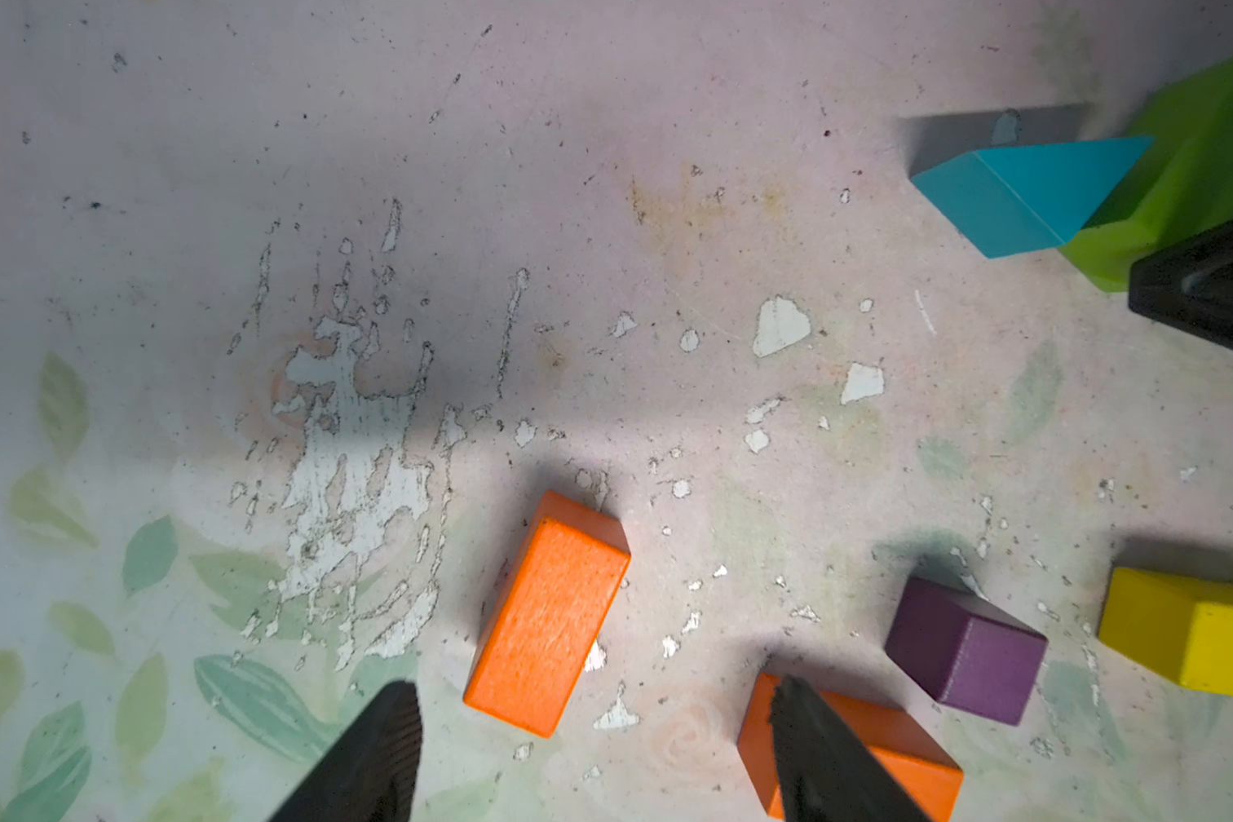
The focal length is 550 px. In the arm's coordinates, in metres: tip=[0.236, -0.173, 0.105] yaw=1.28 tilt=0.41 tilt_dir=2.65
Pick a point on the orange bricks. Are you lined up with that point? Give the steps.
Orange bricks: pixel (549, 614)
Spot straight below the gripper: (580, 531)
Offset right in the image ≈ -0.010 m
Offset up in the image ≈ -0.023 m
Image right, in the arm's axes = (cos(yaw), sin(yaw)) = (cos(1.28), sin(1.28)) = (0.287, 0.958)
Image up, in the arm's axes = (-sin(yaw), cos(yaw)) = (-0.958, 0.287)
Move = offset right × image right + offset up × image up = -0.010 × (0.287, 0.958) + (-0.023) × (-0.958, 0.287) = (0.019, -0.016) m
New position = tip + move = (0.236, -0.173) + (0.019, -0.016) = (0.255, -0.189) m
Distance to move = √(0.019² + (-0.016)²) = 0.025 m
Lined up (within 0.02 m)? 0.025 ≥ 0.02, so no
